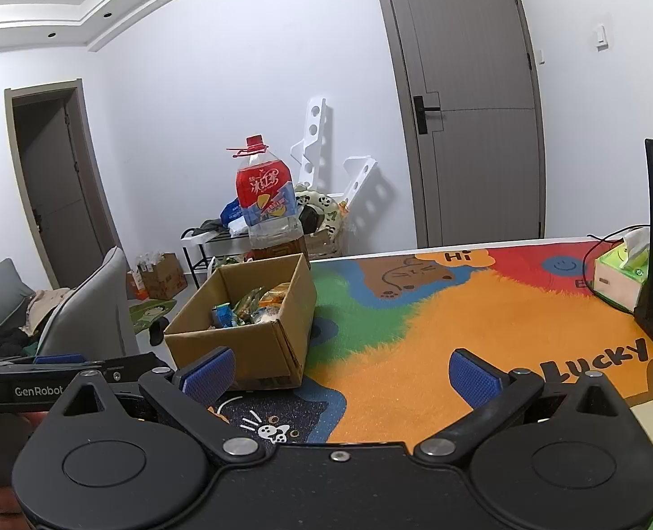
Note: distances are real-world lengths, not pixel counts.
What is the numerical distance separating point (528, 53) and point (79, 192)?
344.8 centimetres

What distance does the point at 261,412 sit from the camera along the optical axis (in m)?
0.36

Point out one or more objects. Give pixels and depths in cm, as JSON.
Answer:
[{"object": "dark side doorway", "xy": [55, 185], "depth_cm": 218.9}]

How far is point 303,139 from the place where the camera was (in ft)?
6.32

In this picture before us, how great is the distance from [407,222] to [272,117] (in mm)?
1081

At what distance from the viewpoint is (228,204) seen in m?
2.12

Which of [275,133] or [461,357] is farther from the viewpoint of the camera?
[275,133]

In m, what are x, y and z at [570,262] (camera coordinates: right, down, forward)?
(0.452, -0.005, 0.507)

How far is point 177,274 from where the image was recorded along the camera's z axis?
2585 mm

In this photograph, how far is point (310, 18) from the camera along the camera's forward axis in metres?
1.63

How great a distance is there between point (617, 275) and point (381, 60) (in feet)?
5.88

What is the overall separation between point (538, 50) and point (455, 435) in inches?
83.43

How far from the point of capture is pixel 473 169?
182.2 centimetres

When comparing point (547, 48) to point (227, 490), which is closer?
point (227, 490)

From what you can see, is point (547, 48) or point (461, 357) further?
point (547, 48)

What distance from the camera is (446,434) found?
0.06 meters

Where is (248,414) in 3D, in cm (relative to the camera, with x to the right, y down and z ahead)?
(-9.2, 17.4, 35.8)

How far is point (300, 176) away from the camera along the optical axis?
1.99m
